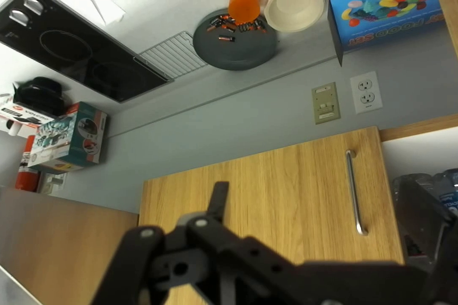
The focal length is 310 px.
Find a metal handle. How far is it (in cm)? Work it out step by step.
Location: (350, 155)
Opposite edges: (349, 149), (362, 235)
Apparent span = sqrt((362 - 349)^2 + (235 - 149)^2) = 87 px
True span ≈ 10.6 cm
Distance = focal length * true span / apparent span = 310 * 10.6 / 87 = 37.8 cm
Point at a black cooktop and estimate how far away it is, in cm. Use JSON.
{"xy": [36, 26], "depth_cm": 89.5}
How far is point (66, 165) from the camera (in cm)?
128.5
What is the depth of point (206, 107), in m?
1.13
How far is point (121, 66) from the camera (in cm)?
107.3
